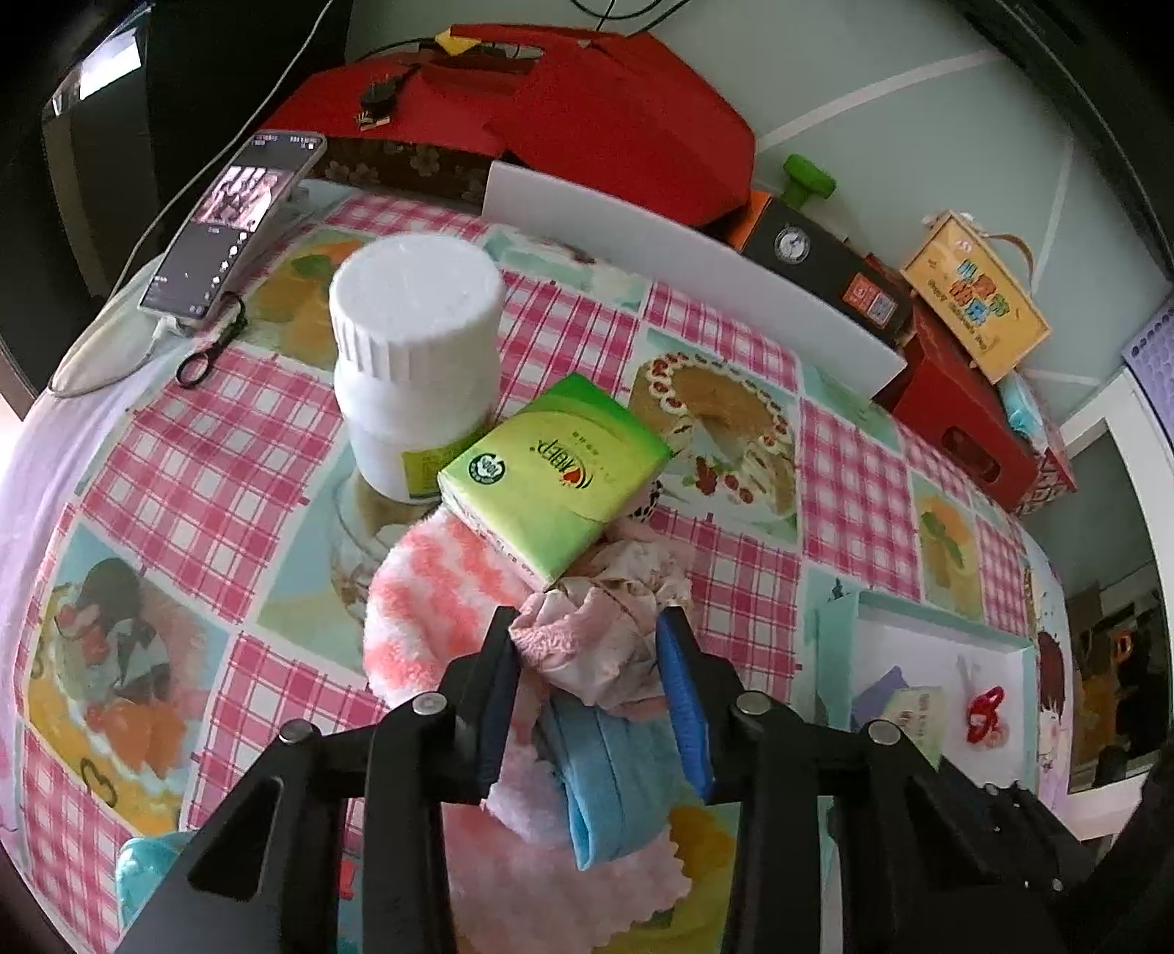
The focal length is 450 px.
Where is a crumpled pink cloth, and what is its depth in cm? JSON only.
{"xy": [602, 639], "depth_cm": 11.7}
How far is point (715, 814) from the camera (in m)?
0.153
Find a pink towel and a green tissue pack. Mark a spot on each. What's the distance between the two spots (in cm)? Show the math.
Pink towel: at (558, 874), depth ≈ 11.4 cm
Green tissue pack: at (551, 478), depth ≈ 13.2 cm
Gap in the image plane ≈ 13.2 cm
Depth gap = 13.2 - 11.4 = 1.8 cm
Total distance = √(gap in the image plane² + depth gap²) = √(13.2² + 1.8²) = 13.3 cm
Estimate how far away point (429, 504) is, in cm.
18.5
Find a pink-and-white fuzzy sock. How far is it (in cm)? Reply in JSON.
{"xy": [434, 595], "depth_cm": 12.7}
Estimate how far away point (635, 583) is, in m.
0.148
